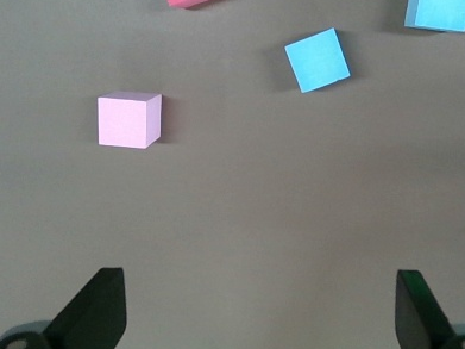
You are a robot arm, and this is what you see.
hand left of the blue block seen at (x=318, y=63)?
yes

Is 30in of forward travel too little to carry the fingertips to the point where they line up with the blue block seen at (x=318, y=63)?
no

